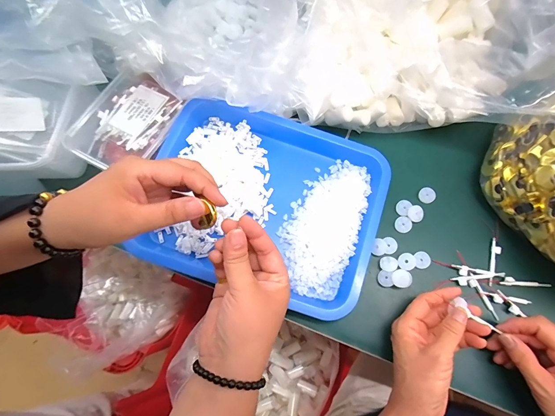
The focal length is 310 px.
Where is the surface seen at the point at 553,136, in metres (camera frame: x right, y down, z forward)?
(0.287, -0.075, 0.293)

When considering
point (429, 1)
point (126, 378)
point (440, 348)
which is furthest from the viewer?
point (126, 378)

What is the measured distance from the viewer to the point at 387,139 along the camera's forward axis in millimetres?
424

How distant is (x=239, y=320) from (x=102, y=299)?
724mm

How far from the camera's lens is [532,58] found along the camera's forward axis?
0.293 m

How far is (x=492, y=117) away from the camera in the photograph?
1.121 ft

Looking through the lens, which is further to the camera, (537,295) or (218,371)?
(537,295)

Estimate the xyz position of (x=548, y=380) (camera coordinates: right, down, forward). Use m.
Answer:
(0.255, 0.163, 0.265)

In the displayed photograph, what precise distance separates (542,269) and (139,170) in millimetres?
448

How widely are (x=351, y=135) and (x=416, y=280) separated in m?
0.219

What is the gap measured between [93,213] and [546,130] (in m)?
0.448

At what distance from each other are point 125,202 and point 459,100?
381mm

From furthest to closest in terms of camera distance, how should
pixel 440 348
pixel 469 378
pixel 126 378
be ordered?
pixel 126 378 → pixel 469 378 → pixel 440 348

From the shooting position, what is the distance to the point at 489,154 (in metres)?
0.372

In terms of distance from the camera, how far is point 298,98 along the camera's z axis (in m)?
0.397

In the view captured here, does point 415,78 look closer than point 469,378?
No

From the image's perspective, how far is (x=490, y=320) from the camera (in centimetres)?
33.6

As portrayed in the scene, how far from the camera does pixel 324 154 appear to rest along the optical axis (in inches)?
16.65

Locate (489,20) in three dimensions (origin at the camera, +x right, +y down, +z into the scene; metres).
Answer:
(0.265, -0.235, 0.361)

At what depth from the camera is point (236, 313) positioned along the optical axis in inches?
9.83

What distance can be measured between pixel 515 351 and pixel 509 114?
0.253 meters

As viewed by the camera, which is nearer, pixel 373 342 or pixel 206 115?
pixel 373 342

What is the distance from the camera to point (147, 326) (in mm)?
758
